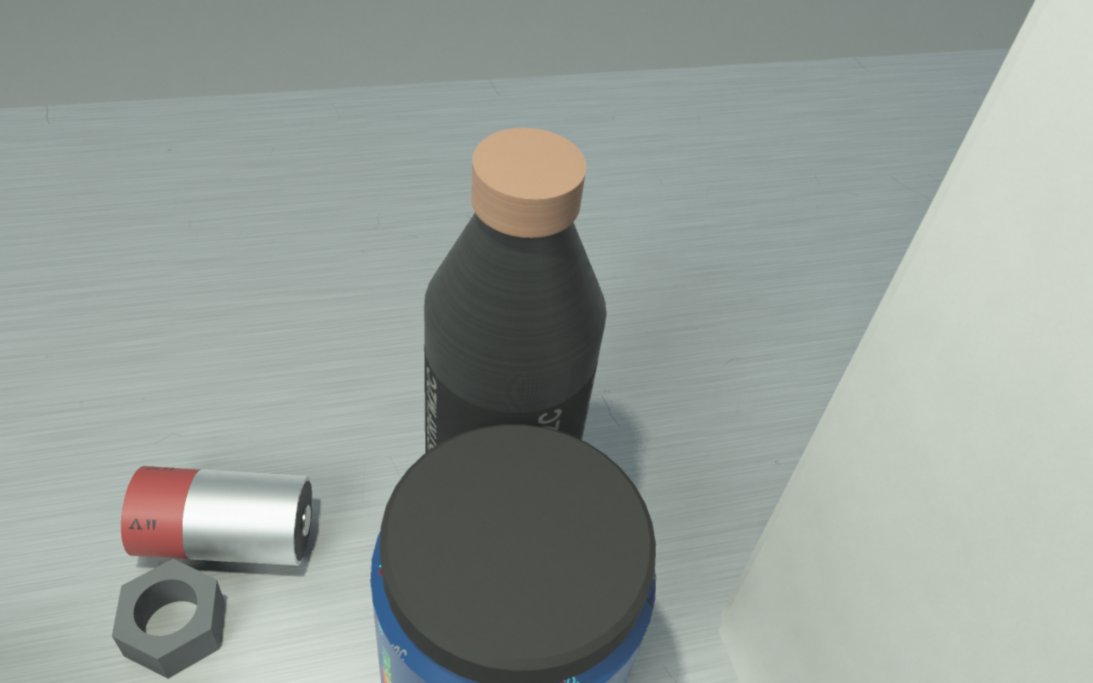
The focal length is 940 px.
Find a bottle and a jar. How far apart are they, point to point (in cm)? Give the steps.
Bottle: at (515, 297), depth: about 25.8 cm
Jar: at (512, 563), depth: about 24.5 cm
Offset in the image plane: about 7.0 cm
Depth offset = 25.8 - 24.5 = 1.3 cm
Distance = sqrt(offset in the image plane^2 + depth offset^2) = sqrt(7.0^2 + 1.3^2) = 7.1 cm
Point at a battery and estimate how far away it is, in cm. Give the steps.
Location: (217, 516)
Edges: (122, 509), (310, 521)
Size in pixels = sqrt((310 - 122)^2 + (521 - 509)^2) = 188 px
True size: about 6.5 cm
Depth = focal length * true size / size in pixels = 940 * 6.5 / 188 = 32.5 cm
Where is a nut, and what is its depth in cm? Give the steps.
Location: (157, 596)
Edges: (145, 574), (195, 662)
Size in pixels = sqrt((195 - 145)^2 + (662 - 574)^2) = 101 px
True size: about 3.6 cm
Depth = focal length * true size / size in pixels = 940 * 3.6 / 101 = 33.5 cm
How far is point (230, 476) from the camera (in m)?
0.345
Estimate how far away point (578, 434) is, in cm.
31.5
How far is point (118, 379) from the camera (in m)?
0.407
